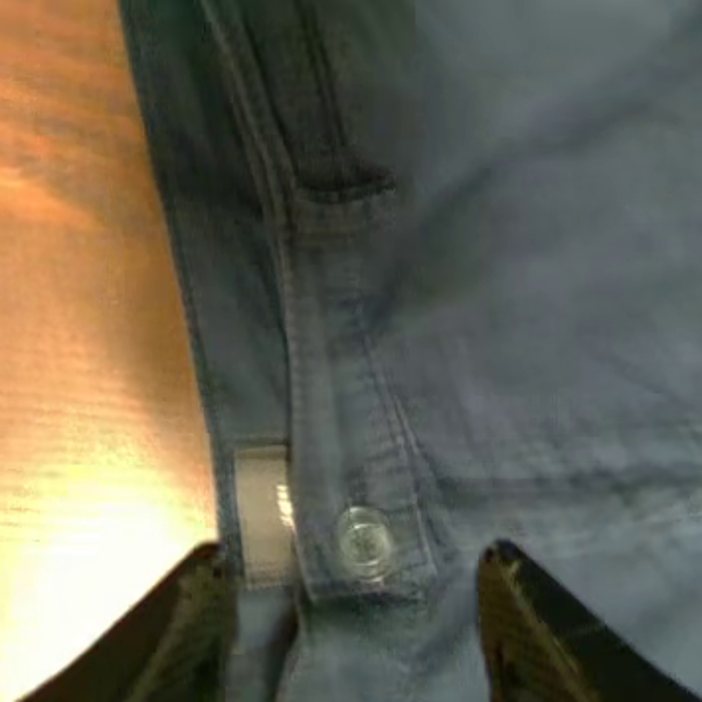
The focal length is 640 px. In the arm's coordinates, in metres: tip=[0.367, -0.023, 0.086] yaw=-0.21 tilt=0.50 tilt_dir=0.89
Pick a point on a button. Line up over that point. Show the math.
Button: at (362, 538)
Spot straight below the gripper: (272, 457)
Error right in the image ≈ 0.027 m
Error up in the image ≈ -0.026 m
Image right, in the arm's axes = (cos(yaw), sin(yaw)) = (cos(-0.21), sin(-0.21)) = (0.978, -0.208)
Image up, in the arm's axes = (-sin(yaw), cos(yaw)) = (0.208, 0.978)
Move = error right * image right + error up * image up = 0.027 * (0.978, -0.208) + (-0.026) * (0.208, 0.978) = (0.021, -0.031) m
New position = tip + move = (0.367, -0.023) + (0.021, -0.031) = (0.388, -0.054) m
Length of the move = sqrt(0.021^2 + (-0.031)^2) = 0.037 m
Already lined up (within 0.02 m)? 0.037 >= 0.02, so no
